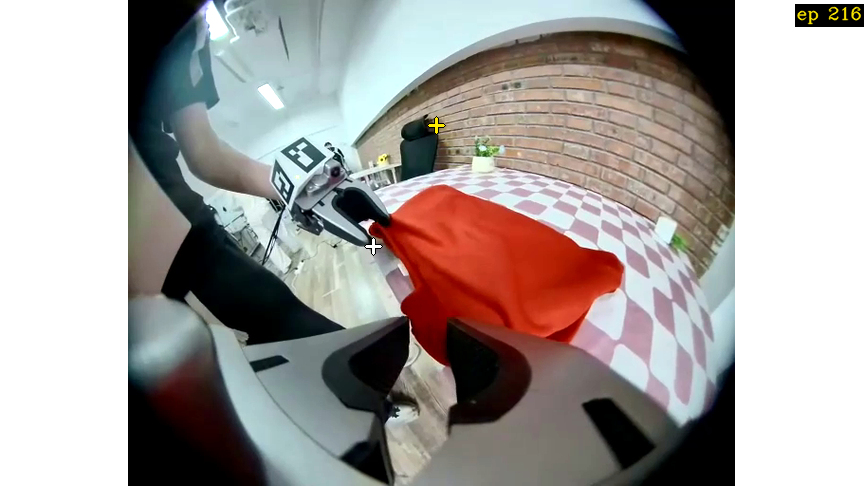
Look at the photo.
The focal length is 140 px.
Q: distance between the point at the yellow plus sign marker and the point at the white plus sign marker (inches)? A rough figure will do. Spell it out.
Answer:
Forty-six inches.
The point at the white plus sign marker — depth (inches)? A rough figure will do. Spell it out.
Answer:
Eleven inches.
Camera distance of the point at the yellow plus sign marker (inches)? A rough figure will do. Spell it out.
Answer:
Thirty-six inches.
